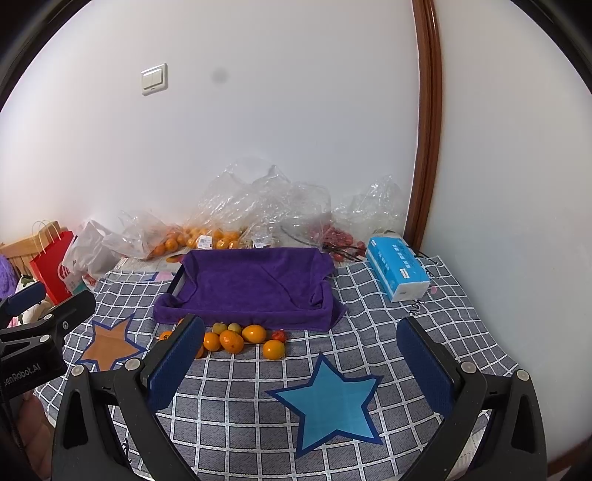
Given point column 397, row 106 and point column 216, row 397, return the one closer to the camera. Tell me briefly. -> Point column 216, row 397 is nearer.
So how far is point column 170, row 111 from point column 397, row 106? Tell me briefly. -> roughly 0.646 metres
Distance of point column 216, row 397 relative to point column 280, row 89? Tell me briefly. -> I'd say 0.673 metres.
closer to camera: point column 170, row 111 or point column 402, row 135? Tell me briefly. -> Point column 170, row 111 is nearer the lens.
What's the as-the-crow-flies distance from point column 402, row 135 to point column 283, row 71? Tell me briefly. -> Around 0.388 metres, point to point.
